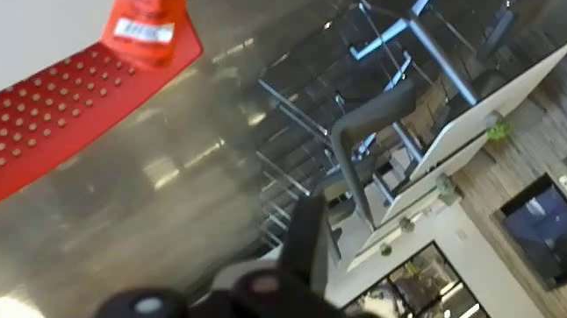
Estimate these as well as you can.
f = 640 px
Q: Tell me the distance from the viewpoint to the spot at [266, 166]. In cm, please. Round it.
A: I'd say 409 centimeters.
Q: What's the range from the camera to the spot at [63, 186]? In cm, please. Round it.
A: Roughly 299 centimeters.
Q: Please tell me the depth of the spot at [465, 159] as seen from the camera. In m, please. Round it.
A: 3.69 meters, roughly.
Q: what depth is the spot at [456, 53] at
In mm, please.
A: 3503 millimeters or so.
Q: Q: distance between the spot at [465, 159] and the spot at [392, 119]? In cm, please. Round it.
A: Roughly 94 centimeters in a straight line.
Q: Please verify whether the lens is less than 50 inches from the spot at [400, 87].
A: no
